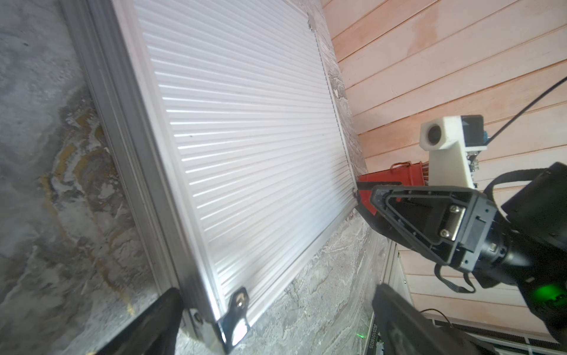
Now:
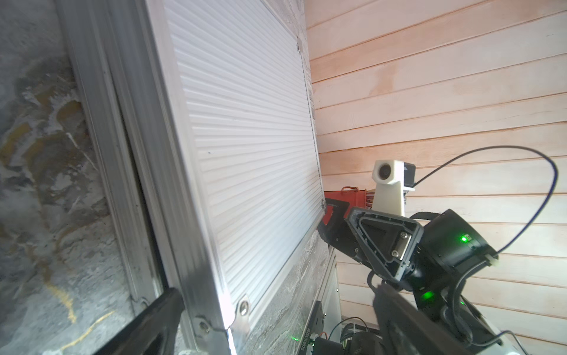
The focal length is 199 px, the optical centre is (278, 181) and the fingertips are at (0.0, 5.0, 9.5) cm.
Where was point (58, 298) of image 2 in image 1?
[117, 293]
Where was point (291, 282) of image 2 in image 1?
[347, 275]
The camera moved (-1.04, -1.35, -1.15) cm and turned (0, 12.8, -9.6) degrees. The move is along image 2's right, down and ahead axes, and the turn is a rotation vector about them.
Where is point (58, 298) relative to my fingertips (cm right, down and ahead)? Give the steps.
Match in image 1: (117, 293)
Lens distortion: small
Without the rotation = (117, 293) rotated by (0, -12.8, 9.6) degrees = (2, 283)
Parallax in x = 2 - 58 = -56 px
Pixels from centre = 2 - 278 = -276 px
Depth = (focal length · move right - pixels from centre · move ahead) / parallax = (199 · (-1.04) - (-276) · (-1.15)) / (-56) = (-206.96 - 317.4) / (-56) = -524.36 / (-56) = 9.4 cm
Right of the camera ≈ -10.4 cm
Down from the camera ≈ 5.2 cm
From the fingertips = (right, down, depth) - fingertips = (-10.4, 5.2, 9.4) - (0.0, 5.0, 9.5) = (-10.4, 0.2, -0.1) cm
Is that point where the fingertips would close? no
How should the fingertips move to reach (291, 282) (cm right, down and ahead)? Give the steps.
Match in image 1: (347, 275)
Lens distortion: small
Without the rotation = (347, 275) rotated by (0, -12.8, 9.6) degrees = (285, 277)
Parallax in x = 285 - 291 = -6 px, too small to triangulate
Depth by eye ≈ 34.0 cm
Right of the camera ≈ 2.3 cm
Down from the camera ≈ 16.2 cm
From the fingertips = (right, down, depth) - fingertips = (2.3, 16.2, 34.0) - (0.0, 5.0, 9.5) = (2.3, 11.2, 24.5) cm
Is that point where the fingertips would close? no
